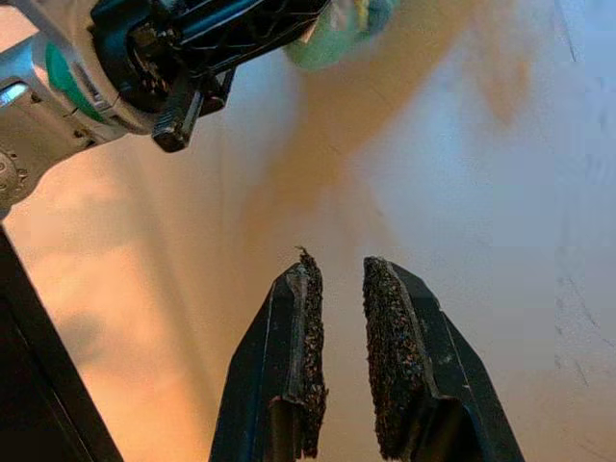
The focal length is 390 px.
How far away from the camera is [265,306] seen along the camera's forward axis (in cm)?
8.7

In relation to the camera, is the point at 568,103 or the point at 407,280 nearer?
the point at 407,280

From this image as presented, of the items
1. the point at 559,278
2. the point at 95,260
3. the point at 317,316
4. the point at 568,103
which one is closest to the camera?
the point at 317,316

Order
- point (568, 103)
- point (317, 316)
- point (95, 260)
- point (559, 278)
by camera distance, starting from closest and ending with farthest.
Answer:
point (317, 316) → point (568, 103) → point (559, 278) → point (95, 260)

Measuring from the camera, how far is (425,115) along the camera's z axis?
0.570 feet

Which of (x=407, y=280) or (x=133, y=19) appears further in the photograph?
(x=133, y=19)

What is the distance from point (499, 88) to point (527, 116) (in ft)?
0.050

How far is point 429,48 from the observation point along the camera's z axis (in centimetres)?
16.0

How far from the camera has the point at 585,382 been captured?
16.2 centimetres

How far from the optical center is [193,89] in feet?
0.485

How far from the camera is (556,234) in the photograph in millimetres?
151

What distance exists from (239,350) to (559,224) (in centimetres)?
13.4

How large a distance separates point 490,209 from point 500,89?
4.9 cm

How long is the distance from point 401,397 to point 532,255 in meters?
0.119

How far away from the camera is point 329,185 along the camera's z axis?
0.786 feet

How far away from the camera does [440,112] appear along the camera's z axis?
0.168 m

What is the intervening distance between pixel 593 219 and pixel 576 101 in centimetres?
4.3

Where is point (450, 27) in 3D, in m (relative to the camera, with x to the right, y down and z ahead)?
(0.056, -0.078, 0.152)

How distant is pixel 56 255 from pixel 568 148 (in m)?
0.452

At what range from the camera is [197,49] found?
0.138m

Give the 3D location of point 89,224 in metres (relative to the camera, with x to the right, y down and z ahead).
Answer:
(-0.220, -0.002, 0.390)

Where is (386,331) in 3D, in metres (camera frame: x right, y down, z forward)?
(0.016, 0.022, 0.082)

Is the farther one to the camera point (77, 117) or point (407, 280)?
point (77, 117)
